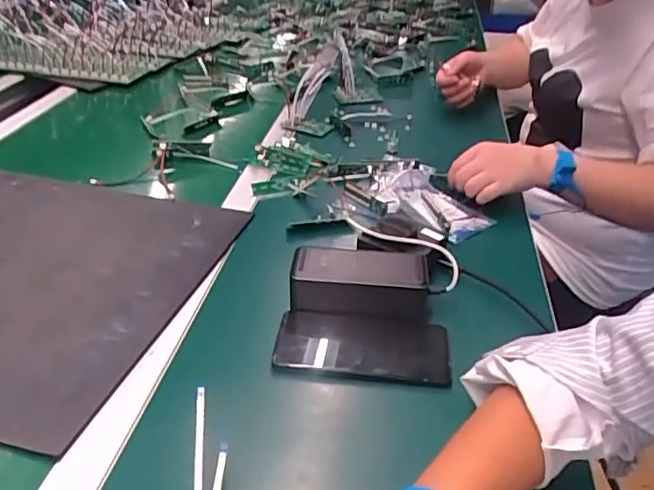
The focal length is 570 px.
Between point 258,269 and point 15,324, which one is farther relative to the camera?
point 258,269

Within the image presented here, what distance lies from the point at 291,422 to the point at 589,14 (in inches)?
30.78

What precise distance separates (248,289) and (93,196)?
27.4 cm

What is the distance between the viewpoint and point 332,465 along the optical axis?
0.416 meters

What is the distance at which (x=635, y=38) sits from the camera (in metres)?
0.773

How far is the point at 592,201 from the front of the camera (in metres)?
0.709

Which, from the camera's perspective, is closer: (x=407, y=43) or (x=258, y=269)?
(x=258, y=269)

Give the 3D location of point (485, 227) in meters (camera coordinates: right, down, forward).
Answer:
(0.192, -0.021, 0.689)

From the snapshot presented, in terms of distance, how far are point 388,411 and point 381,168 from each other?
37.8 cm

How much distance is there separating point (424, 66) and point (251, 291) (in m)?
0.747

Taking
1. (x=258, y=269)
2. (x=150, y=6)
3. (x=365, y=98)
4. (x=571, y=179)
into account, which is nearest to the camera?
(x=258, y=269)

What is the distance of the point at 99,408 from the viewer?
1.501ft

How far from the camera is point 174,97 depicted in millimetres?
1123

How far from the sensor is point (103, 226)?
65.1cm

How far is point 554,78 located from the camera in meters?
0.902

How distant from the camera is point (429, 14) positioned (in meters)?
1.563

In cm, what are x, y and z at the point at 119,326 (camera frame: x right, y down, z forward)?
(-19.2, 7.6, 53.0)

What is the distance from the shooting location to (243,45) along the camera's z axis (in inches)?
47.64

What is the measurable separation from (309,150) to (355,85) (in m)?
0.269

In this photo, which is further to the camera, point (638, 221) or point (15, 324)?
point (638, 221)

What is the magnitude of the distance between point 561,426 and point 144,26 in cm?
107.7

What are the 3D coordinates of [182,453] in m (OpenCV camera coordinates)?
(-0.120, 0.174, 0.477)

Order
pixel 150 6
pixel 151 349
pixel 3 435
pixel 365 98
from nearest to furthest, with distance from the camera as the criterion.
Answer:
pixel 3 435 → pixel 151 349 → pixel 365 98 → pixel 150 6
